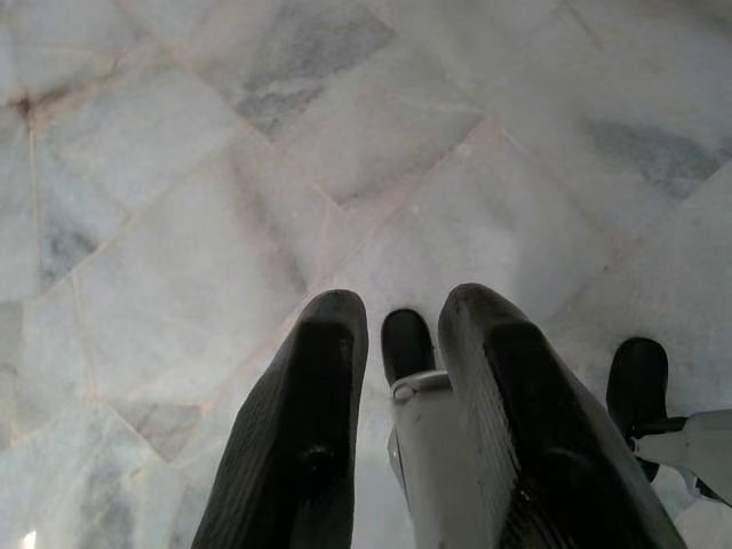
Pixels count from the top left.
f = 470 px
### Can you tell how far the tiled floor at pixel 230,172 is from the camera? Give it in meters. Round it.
approx. 0.70 metres

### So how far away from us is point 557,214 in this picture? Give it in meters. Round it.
approx. 0.66 metres

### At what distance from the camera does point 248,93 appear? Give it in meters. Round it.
approx. 0.70 metres

